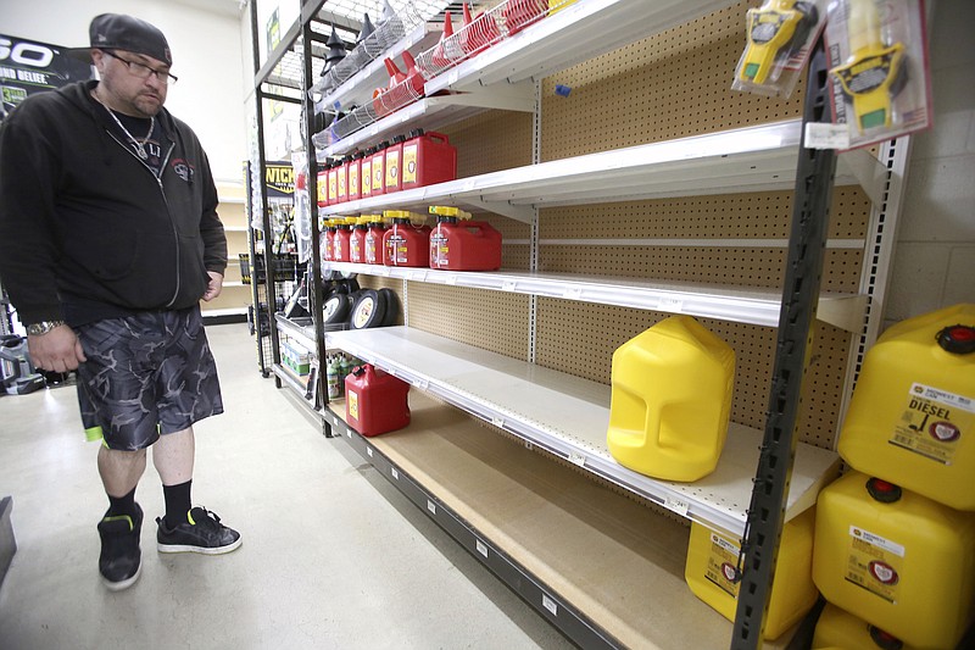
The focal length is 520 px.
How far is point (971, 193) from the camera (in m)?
0.937
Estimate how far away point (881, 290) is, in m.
0.991
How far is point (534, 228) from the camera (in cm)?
168.4
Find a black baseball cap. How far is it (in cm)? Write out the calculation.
Pixel: (124, 38)
Edge pixels: (88, 33), (168, 44)
Size in pixels = √((168 - 88)² + (44 - 33)²) = 81 px
Real size ≈ 19.7 cm
Depth = focal length × real size / size in pixels = 520 × 19.7 / 81 = 126.5 cm
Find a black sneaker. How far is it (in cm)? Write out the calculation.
Pixel: (198, 534)
Edge pixels: (156, 533), (239, 535)
Size in pixels = √((239 - 156)² + (535 - 533)²) = 83 px
Real size ≈ 24.7 cm
Depth = focal length × real size / size in pixels = 520 × 24.7 / 83 = 154.7 cm
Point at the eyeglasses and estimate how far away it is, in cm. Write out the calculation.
Pixel: (144, 70)
Edge pixels: (101, 50), (174, 82)
Size in pixels = √((174 - 101)² + (82 - 50)²) = 80 px
Real size ≈ 20.0 cm
Depth = focal length × real size / size in pixels = 520 × 20.0 / 80 = 130.0 cm
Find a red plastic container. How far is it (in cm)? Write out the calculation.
Pixel: (375, 401)
Edge pixels: (351, 372), (399, 428)
Size in pixels = √((399 - 351)² + (428 - 372)²) = 74 px
Real size ≈ 27.0 cm
Depth = focal length × real size / size in pixels = 520 × 27.0 / 74 = 189.7 cm
